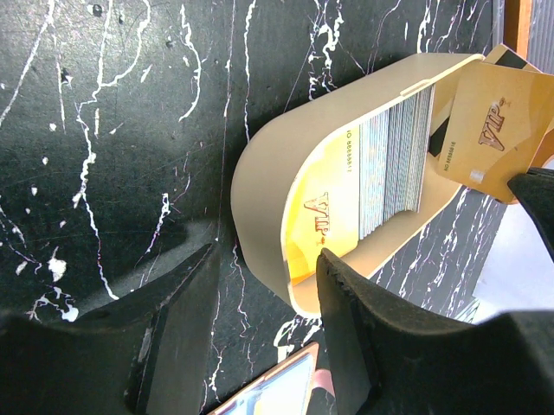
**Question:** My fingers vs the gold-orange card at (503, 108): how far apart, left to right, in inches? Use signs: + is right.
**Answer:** 5.5

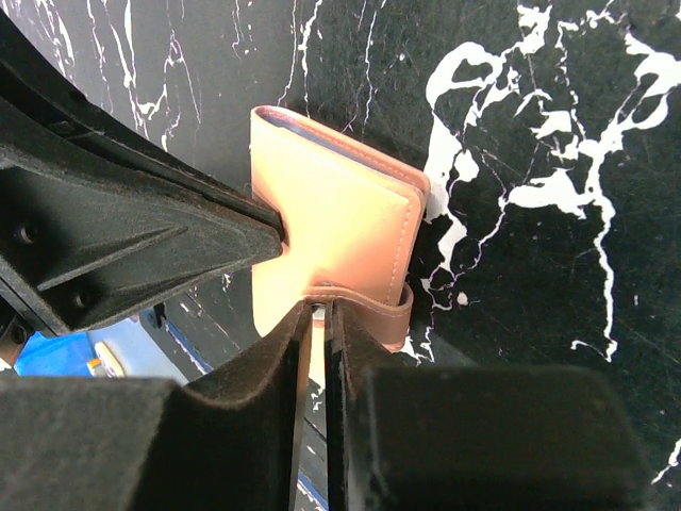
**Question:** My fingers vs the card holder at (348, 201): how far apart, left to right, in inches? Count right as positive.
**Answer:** 0.4

